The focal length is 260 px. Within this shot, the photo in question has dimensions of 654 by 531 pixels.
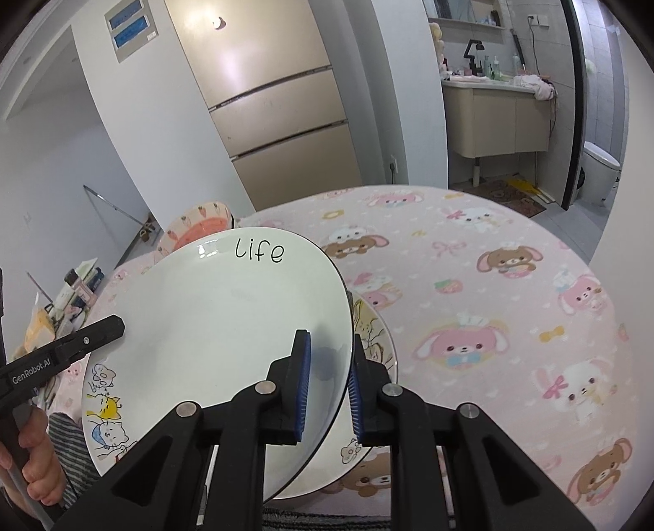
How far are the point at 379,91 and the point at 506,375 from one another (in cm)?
138.3

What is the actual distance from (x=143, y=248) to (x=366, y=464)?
3199mm

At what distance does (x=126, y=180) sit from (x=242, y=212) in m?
2.294

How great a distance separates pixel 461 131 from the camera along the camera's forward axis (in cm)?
107.1

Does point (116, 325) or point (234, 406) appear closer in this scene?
point (234, 406)

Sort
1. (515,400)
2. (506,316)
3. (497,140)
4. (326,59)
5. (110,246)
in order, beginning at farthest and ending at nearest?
(110,246) → (497,140) → (326,59) → (506,316) → (515,400)

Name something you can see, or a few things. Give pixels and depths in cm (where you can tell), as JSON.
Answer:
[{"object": "cartoon-cat plate", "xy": [111, 417]}, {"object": "bathroom doorway", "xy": [534, 119]}, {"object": "pink cartoon-bunny cloth", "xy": [492, 329], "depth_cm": 19.9}]

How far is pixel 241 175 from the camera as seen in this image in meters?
1.044

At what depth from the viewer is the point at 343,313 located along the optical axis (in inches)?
4.67

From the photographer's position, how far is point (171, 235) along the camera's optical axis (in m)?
0.316

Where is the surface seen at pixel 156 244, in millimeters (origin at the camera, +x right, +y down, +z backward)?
(-1885, -251, -2399)

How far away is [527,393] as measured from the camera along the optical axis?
144 mm

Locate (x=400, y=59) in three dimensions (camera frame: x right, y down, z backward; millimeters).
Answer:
(318, -886, -810)

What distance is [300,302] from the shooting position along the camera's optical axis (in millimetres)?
152

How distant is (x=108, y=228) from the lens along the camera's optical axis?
2.201m

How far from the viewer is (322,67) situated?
77.4 cm

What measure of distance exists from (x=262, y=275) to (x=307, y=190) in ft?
3.316

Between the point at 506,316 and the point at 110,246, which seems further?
the point at 110,246
